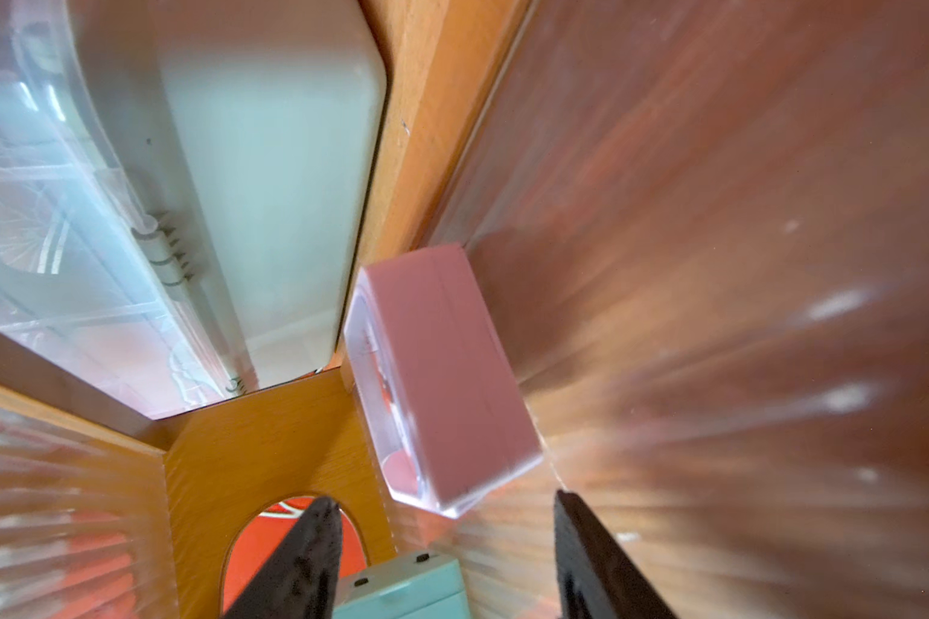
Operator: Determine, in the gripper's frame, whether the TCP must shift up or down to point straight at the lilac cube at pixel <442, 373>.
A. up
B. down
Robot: A. up
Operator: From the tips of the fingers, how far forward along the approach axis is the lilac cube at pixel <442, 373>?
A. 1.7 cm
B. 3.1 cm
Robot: A. 1.7 cm
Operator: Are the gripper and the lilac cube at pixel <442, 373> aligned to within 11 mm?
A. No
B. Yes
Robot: A. No
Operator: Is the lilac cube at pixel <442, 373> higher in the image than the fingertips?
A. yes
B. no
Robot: A. yes
